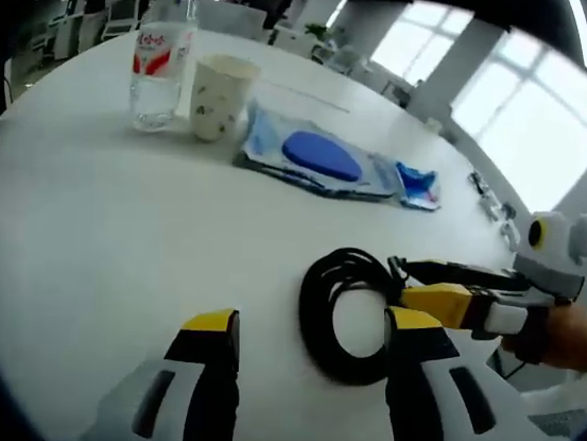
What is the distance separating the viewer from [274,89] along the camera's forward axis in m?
0.390

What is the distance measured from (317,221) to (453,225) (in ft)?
1.086

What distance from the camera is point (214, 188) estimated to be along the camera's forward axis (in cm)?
18.5

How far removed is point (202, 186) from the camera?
0.592 feet

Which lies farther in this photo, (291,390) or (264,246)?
(264,246)

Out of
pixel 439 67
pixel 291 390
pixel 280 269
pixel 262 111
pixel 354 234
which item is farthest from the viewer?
pixel 439 67

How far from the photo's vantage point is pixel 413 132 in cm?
73.7

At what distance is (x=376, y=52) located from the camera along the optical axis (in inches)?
125.78

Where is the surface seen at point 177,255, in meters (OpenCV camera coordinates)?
(-0.078, 0.024, 0.136)

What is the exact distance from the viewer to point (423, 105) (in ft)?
3.802

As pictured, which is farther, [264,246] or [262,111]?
[262,111]

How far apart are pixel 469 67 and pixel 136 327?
3341mm

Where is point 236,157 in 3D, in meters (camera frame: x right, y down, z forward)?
(-0.059, -0.064, 0.220)

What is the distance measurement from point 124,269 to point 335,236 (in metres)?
0.179

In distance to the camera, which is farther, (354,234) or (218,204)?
(354,234)

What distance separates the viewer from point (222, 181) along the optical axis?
194mm

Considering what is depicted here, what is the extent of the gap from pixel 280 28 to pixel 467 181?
111.10 inches

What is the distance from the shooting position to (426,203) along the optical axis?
34.4cm

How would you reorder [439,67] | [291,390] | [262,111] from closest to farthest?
[291,390], [262,111], [439,67]

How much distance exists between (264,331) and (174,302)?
5.9cm

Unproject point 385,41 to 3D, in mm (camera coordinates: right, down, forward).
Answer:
(1667, -3313, 2944)

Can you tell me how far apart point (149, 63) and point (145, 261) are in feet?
0.549

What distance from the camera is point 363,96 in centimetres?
74.0
